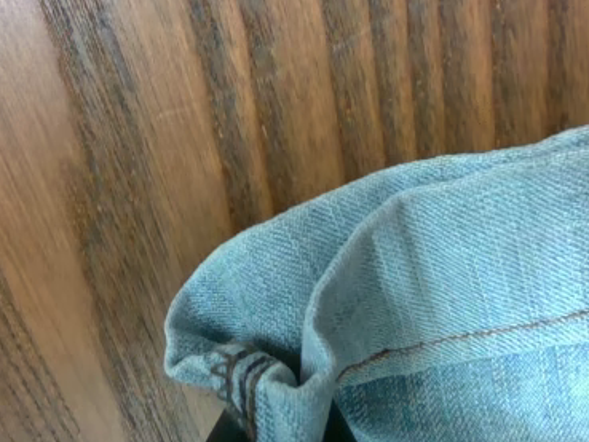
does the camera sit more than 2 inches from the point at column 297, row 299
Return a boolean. true
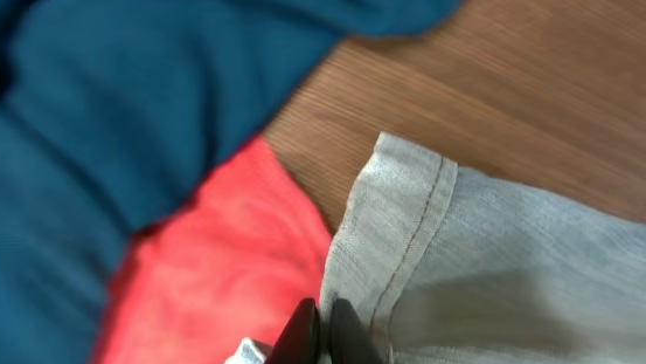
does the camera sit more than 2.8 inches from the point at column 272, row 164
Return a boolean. true
